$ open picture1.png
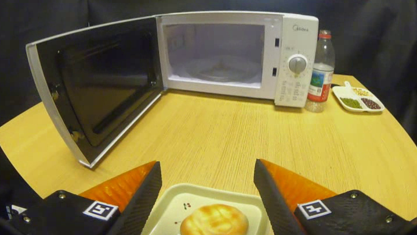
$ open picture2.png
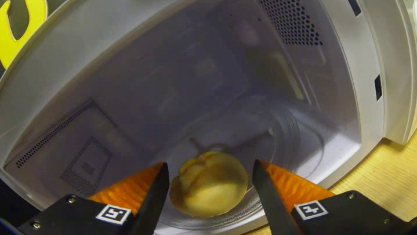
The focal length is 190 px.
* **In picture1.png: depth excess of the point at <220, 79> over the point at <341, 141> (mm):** 165
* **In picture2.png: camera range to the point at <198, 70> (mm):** 291
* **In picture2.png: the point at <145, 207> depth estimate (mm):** 90
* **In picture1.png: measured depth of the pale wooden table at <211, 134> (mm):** 378
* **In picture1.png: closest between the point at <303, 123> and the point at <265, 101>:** point at <303, 123>
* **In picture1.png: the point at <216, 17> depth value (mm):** 343
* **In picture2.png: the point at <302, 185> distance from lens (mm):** 102
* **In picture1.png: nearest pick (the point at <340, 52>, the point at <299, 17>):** point at <299, 17>
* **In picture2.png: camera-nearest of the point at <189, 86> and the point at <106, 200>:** point at <106, 200>
